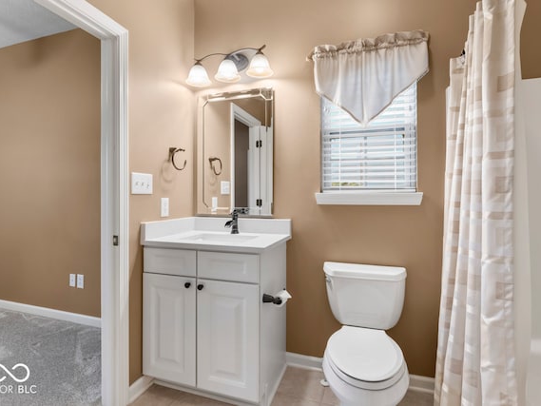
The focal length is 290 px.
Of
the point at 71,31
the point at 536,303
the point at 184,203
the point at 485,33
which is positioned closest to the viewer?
the point at 485,33

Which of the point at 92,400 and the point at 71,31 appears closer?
the point at 92,400

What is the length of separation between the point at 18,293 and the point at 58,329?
73 cm

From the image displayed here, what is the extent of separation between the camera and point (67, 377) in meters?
1.82

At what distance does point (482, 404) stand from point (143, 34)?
2324mm

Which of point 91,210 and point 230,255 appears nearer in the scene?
point 230,255

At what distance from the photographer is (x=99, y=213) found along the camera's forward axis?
2428 mm

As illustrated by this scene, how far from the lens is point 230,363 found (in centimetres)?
153

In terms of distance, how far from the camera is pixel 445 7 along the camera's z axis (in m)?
1.67

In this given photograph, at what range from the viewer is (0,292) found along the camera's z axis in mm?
2871

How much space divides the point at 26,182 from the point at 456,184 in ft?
11.2

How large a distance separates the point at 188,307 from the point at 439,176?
159 centimetres

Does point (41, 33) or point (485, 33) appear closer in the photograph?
point (485, 33)

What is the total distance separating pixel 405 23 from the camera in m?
1.74

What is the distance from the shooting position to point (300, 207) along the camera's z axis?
1944 millimetres

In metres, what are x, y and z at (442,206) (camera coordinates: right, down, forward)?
(0.99, 0.02, 1.69)

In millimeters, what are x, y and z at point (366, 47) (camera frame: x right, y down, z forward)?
(575, -935, 1758)

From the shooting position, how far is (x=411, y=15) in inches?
68.1

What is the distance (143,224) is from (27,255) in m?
1.89

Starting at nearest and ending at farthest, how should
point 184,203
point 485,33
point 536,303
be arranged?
point 485,33
point 536,303
point 184,203

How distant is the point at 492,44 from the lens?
3.28 ft

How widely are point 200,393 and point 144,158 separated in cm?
138

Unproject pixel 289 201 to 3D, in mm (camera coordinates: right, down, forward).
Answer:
(128, -13, 1973)
